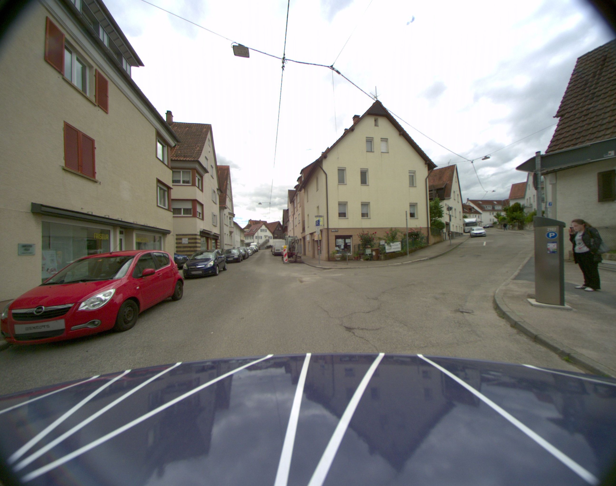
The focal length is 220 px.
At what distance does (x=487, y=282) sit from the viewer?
736 cm

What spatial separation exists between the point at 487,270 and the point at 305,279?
7.96 metres

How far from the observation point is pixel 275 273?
41.4 ft

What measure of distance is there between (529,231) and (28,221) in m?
55.4

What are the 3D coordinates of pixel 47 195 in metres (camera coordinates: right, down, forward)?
(-7.72, -1.46, 6.38)

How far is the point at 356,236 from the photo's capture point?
19033mm

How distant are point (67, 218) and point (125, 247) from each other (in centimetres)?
386

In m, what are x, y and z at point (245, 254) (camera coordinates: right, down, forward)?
(-7.59, 1.03, 25.83)

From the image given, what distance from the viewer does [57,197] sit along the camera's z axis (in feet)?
22.0

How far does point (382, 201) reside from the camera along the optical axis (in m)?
19.5

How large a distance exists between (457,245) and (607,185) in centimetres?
1450

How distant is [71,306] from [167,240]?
38.3 feet

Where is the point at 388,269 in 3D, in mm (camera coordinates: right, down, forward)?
(4504, 1370, 12266)

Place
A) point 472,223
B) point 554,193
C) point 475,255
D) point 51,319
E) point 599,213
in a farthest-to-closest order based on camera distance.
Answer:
point 472,223 > point 475,255 > point 554,193 > point 599,213 > point 51,319

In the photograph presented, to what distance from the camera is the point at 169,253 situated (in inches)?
560

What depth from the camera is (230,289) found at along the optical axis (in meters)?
8.32

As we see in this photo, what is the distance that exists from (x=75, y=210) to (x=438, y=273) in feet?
46.3

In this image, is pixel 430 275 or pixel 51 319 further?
pixel 430 275

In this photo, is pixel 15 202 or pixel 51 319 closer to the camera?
pixel 51 319

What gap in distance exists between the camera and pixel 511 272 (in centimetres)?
882

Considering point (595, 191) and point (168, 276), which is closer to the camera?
point (168, 276)

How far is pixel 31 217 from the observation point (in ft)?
19.1

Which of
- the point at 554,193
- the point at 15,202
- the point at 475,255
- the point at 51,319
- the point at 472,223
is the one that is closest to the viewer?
the point at 51,319
